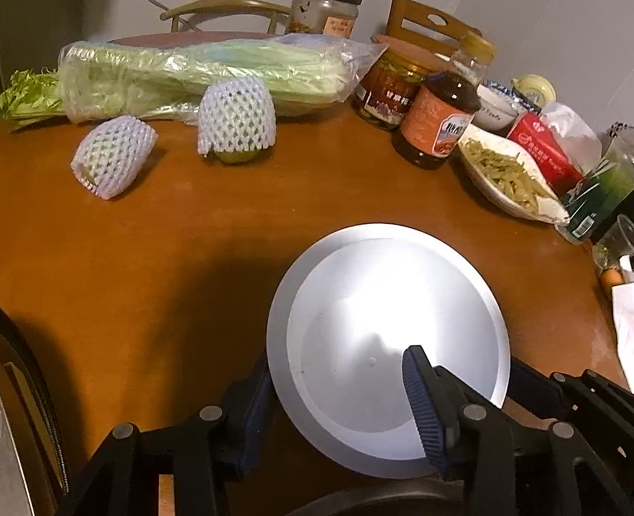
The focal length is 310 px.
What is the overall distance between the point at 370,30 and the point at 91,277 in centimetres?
137.4

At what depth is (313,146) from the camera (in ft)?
0.911

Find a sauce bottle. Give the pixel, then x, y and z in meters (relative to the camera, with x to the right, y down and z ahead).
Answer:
[437,120], at (0.110, -0.131, 0.254)

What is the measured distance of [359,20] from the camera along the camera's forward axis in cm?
100.6

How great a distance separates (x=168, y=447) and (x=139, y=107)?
0.904ft

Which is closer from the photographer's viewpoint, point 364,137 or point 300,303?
point 300,303

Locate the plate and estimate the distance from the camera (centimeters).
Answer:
(389, 349), 15.2 centimeters

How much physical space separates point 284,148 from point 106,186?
0.513 ft

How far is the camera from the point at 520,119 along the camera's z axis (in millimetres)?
344

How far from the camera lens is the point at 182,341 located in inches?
6.00

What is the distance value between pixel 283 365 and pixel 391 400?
2.72 inches

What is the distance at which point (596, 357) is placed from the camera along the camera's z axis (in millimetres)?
217

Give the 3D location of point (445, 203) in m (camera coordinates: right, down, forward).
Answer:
(0.124, -0.055, 0.279)

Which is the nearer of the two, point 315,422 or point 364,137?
point 315,422

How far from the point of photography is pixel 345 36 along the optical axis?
0.359 m

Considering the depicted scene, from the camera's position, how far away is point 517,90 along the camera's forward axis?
558 millimetres

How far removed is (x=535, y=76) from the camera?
1.682 ft

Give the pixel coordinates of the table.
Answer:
(198,243)

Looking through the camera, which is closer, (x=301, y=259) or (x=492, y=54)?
(x=301, y=259)

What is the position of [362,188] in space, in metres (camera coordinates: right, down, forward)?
(0.038, -0.059, 0.258)
